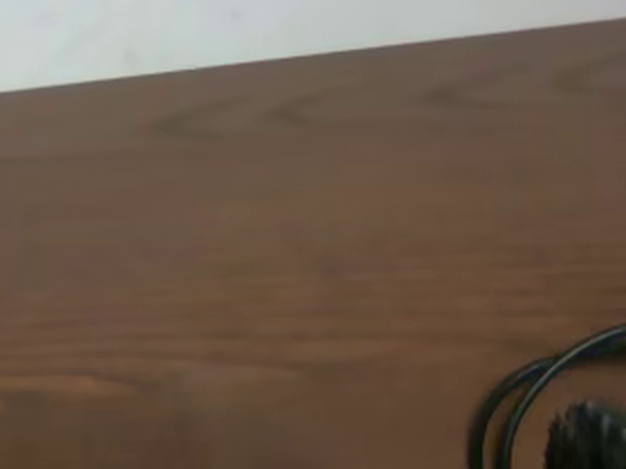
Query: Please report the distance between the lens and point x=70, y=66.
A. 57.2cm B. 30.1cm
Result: A
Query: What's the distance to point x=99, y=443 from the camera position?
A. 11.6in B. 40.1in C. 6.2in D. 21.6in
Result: A
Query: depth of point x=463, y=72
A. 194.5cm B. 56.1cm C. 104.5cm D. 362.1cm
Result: B
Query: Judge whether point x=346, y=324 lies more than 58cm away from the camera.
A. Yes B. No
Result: B
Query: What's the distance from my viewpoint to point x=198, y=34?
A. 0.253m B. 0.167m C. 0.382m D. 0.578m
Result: D
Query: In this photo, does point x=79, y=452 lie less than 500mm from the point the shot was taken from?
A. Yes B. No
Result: A
